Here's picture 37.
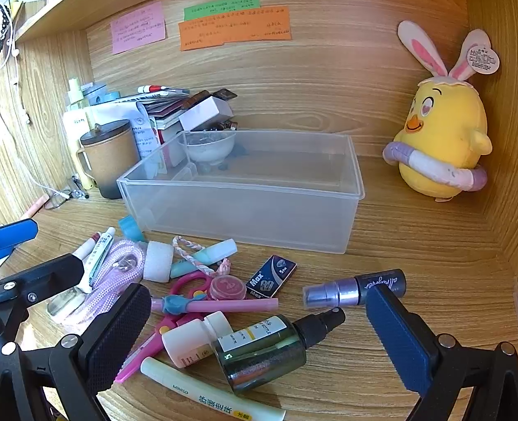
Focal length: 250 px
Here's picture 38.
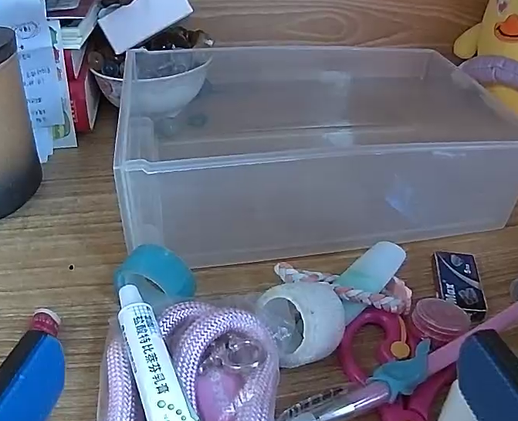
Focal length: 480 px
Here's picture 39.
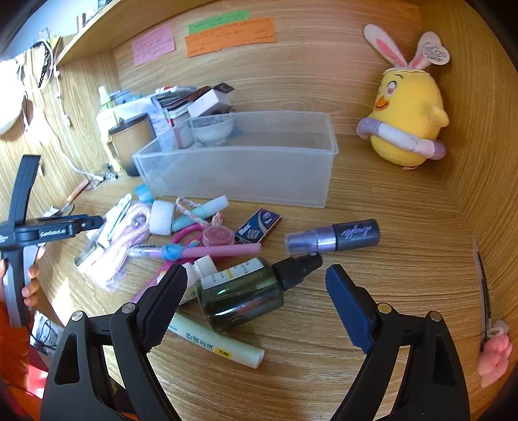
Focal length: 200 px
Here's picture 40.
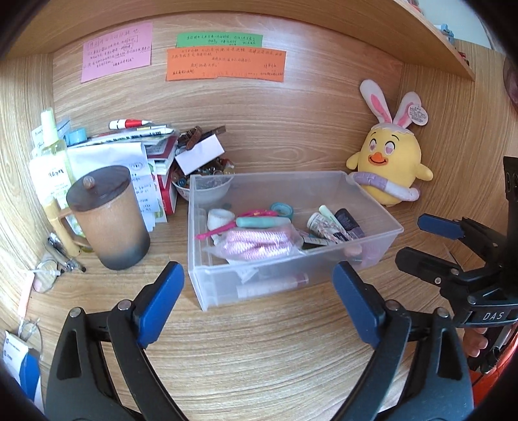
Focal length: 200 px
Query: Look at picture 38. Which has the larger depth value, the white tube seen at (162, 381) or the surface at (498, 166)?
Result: the surface at (498, 166)
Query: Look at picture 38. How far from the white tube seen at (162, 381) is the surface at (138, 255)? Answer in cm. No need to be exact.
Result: 7 centimeters
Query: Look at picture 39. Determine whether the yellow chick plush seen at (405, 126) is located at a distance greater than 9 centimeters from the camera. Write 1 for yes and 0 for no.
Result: 1
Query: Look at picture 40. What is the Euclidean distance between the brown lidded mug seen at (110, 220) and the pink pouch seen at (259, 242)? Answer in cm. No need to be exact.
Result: 16 centimeters
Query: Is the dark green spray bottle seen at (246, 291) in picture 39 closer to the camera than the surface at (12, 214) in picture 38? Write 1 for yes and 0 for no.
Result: 1
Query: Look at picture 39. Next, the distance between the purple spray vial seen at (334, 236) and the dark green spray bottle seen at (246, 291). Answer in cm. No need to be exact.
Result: 9 centimeters
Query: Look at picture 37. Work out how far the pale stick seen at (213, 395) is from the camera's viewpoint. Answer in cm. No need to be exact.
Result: 13 centimeters
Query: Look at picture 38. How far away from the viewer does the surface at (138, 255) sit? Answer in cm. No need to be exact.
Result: 22 centimeters
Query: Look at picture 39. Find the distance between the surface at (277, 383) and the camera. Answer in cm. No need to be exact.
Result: 10 centimeters
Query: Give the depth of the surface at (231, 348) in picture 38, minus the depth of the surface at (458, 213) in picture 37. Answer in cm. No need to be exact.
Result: -8 centimeters
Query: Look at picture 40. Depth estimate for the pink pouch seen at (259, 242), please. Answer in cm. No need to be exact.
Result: 17 centimeters
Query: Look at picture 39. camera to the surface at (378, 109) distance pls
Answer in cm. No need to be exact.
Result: 24 centimeters
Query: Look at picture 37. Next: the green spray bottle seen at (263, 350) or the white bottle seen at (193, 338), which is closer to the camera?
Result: the green spray bottle
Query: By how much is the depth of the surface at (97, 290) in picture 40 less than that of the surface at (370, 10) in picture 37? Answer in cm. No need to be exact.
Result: 11 centimeters
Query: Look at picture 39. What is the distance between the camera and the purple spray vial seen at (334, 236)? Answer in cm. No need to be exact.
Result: 16 centimeters
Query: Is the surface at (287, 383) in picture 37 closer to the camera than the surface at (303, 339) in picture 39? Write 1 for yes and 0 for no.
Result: 0
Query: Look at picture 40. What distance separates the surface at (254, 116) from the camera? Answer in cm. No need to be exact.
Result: 34 centimeters
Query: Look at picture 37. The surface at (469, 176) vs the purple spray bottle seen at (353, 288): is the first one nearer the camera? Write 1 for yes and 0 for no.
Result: 0
